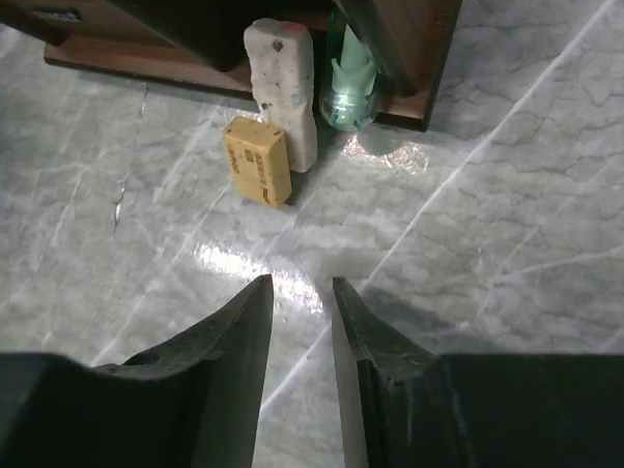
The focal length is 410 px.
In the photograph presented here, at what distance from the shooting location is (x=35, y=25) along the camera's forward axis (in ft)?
0.61

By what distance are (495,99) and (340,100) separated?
2.23 inches

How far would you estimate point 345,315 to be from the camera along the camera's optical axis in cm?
10.4

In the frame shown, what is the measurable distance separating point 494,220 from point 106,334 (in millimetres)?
198

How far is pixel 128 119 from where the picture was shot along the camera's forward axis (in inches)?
8.24

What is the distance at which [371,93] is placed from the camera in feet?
0.44

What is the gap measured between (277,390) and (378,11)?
0.494 ft

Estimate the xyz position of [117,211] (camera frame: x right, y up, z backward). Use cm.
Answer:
(-10.2, 1.2, -21.3)

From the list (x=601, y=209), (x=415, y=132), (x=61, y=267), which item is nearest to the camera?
(x=601, y=209)

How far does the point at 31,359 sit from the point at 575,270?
0.497 feet

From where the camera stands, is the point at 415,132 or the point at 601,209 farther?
the point at 415,132

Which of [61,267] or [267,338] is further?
[61,267]

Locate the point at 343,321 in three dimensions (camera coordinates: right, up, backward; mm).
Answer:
(8, -22, -101)

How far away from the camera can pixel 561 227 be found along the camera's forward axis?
0.14m

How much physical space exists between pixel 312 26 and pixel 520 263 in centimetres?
11.2

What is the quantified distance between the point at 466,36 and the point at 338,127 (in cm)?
6.0

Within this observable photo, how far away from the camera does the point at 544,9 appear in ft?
0.46

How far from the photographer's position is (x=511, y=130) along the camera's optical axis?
0.468 ft

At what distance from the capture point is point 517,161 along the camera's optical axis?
0.14 metres

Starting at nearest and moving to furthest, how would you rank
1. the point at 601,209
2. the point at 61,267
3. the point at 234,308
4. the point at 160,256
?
the point at 234,308
the point at 601,209
the point at 160,256
the point at 61,267

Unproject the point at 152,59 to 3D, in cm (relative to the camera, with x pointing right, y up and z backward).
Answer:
(-7.0, 7.7, -17.9)

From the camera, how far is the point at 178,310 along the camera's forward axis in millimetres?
198
